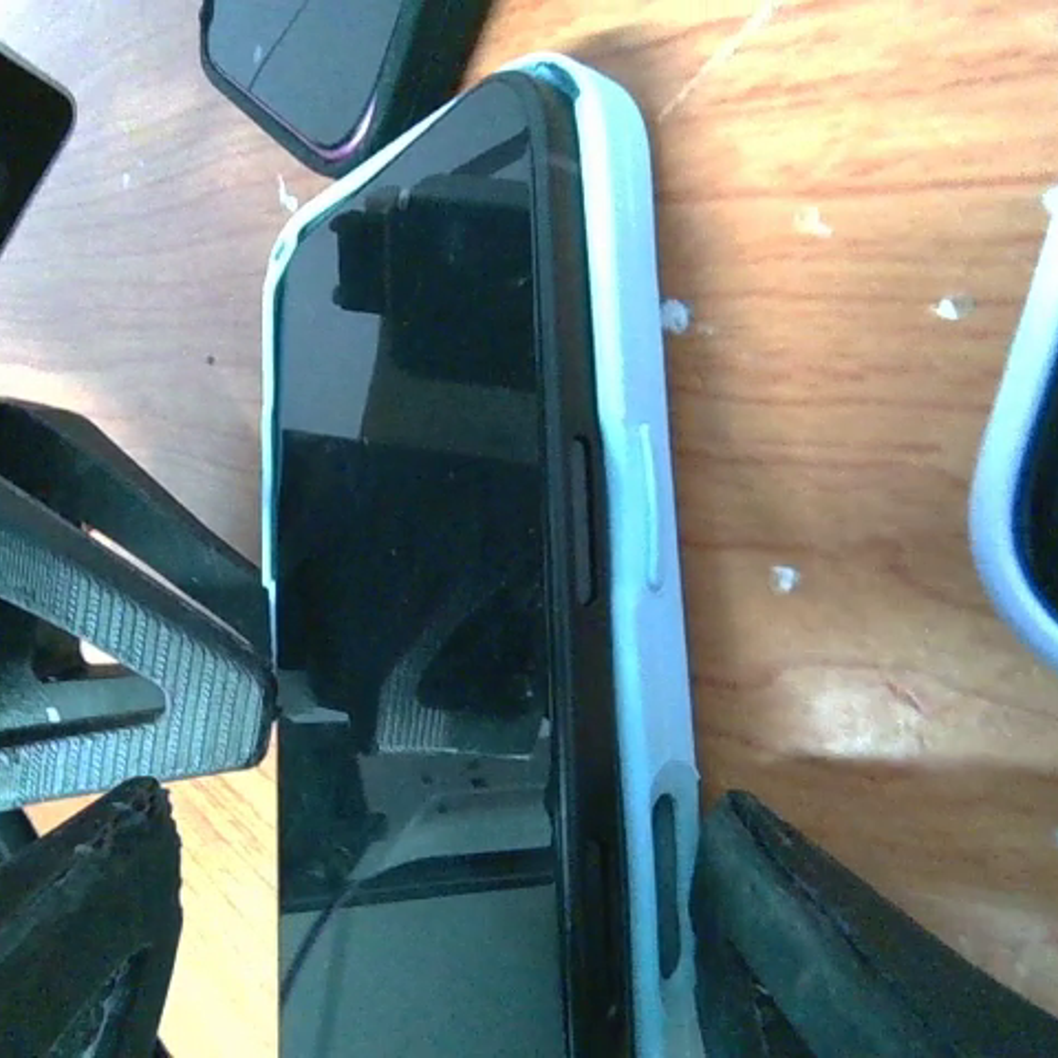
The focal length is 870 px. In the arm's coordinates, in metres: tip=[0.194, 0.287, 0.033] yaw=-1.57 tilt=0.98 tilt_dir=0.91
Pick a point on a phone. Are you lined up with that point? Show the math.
Phone: at (490, 781)
Spot straight below the gripper: (488, 807)
Offset right in the image ≈ 0.000 m
Offset up in the image ≈ 0.003 m
Image right, in the arm's axes = (cos(yaw), sin(yaw)) = (cos(-1.57), sin(-1.57)) = (0.001, -1.000)
Image up, in the arm's axes = (-sin(yaw), cos(yaw)) = (1.000, 0.001)
Move = offset right · image right + offset up · image up = 0.000 · (0.001, -1.000) + 0.003 · (1.000, 0.001) = (0.003, 0.000) m
Target = tip + move = (0.194, 0.287) + (0.003, 0.000) = (0.197, 0.287) m
Distance to move = √(0.003² + 0.000²) = 0.003 m
Lined up (within 0.02 m)? 0.003 < 0.02, so yes
